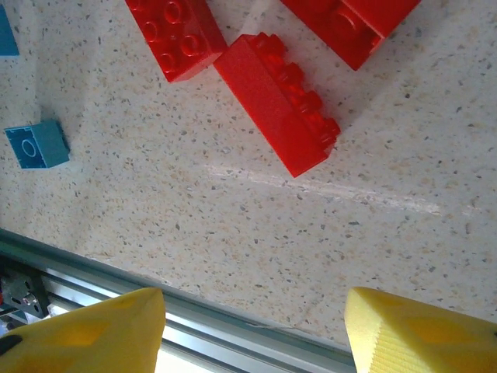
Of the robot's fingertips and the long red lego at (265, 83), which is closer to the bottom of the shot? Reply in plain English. The robot's fingertips are closer to the bottom edge than the long red lego at (265, 83).
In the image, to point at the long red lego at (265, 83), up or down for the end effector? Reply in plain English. Up, in its own frame.
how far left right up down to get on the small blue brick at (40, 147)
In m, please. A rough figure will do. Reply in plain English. Roughly 0.15 m to the left and 0.00 m up.
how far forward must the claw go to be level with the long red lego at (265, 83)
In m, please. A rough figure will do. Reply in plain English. Something like 0.07 m.
